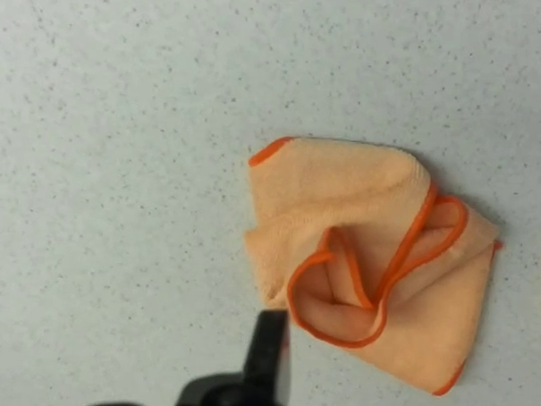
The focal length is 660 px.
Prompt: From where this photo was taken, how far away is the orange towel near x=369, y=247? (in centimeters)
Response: Roughly 39.8 cm.

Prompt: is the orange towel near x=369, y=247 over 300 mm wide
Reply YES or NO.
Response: NO.

